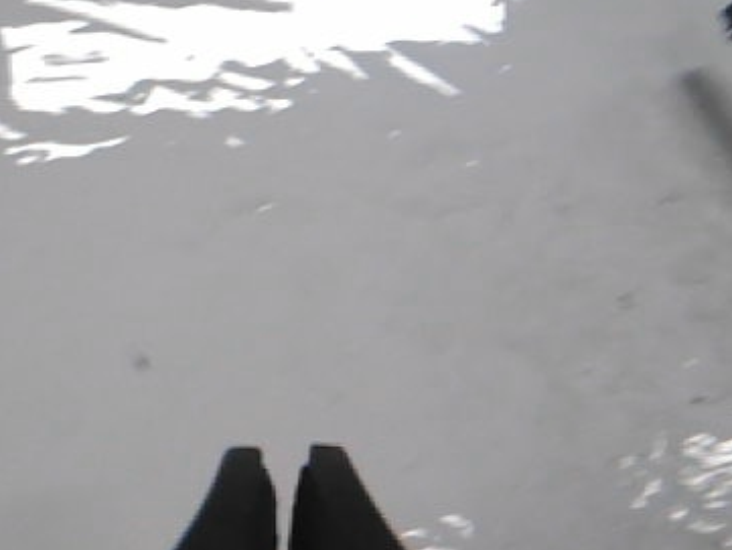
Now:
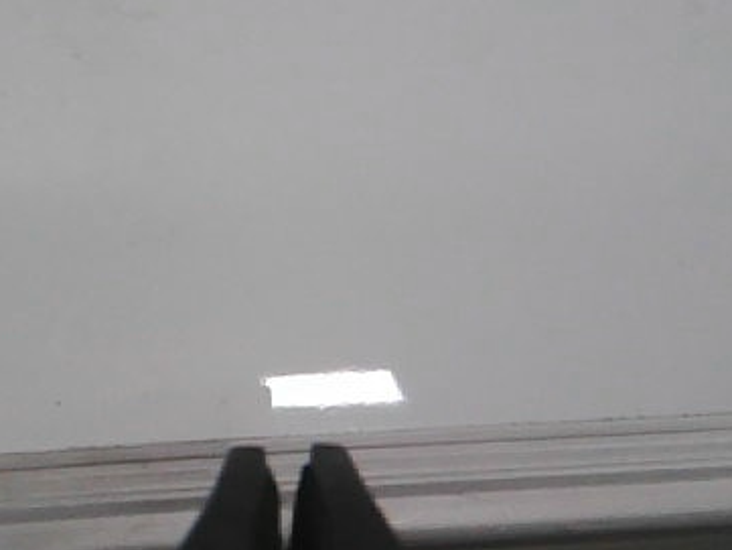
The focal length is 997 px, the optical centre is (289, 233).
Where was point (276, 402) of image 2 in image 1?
out of view
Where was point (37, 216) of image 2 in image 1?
out of view
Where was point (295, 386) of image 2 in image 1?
out of view
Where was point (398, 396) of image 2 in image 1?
out of view
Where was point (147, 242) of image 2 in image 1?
out of view
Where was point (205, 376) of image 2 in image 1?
out of view
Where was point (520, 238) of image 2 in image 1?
out of view
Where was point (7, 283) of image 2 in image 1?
out of view
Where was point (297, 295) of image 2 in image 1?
out of view
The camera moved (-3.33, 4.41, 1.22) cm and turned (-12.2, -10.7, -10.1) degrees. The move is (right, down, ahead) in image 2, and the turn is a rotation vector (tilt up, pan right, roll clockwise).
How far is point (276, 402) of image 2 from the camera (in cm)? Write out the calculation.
In image 1: out of view, so can't triangulate
Depth ≈ 18.1 cm
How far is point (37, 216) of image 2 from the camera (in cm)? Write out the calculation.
In image 1: out of view, so can't triangulate
Depth ≈ 18.1 cm
